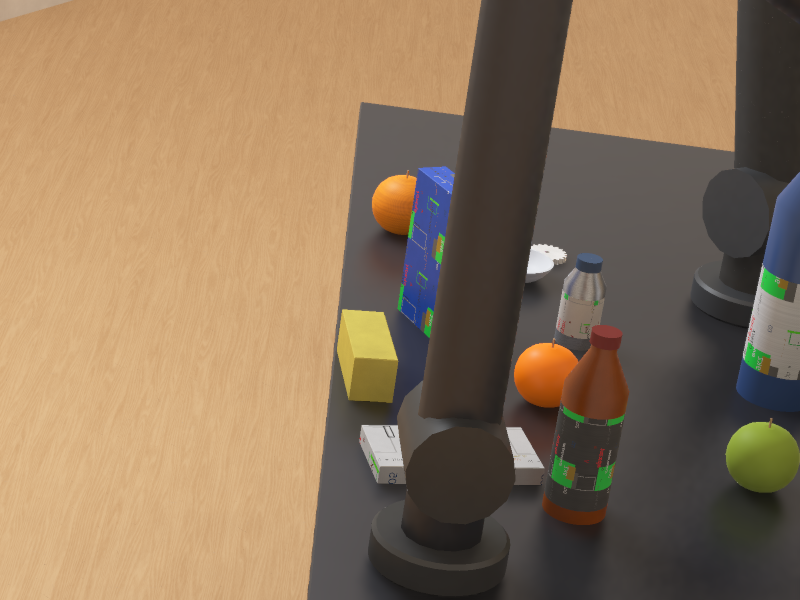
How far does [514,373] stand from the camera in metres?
2.40

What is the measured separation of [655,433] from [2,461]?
149.1 cm

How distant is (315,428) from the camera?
381.0 cm

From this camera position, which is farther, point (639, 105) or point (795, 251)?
point (639, 105)

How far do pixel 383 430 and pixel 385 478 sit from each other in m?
0.08

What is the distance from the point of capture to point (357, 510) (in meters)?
2.14

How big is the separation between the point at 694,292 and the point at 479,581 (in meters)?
0.82

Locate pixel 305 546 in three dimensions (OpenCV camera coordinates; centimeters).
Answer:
(-14.7, 38.5, 343.5)

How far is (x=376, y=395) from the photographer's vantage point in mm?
2359

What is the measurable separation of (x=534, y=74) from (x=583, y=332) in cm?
75.3

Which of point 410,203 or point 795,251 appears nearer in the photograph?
point 795,251

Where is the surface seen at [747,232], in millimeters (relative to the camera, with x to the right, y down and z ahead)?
(418, -81, 2649)

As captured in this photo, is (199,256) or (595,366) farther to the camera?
(199,256)

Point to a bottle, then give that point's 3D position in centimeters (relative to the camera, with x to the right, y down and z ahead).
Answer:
[581, 303], at (20.9, 0.4, 253.7)

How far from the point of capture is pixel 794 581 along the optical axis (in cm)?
212.7

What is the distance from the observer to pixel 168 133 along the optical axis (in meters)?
5.08

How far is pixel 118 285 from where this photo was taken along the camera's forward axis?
4253mm

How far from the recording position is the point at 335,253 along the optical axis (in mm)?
4549
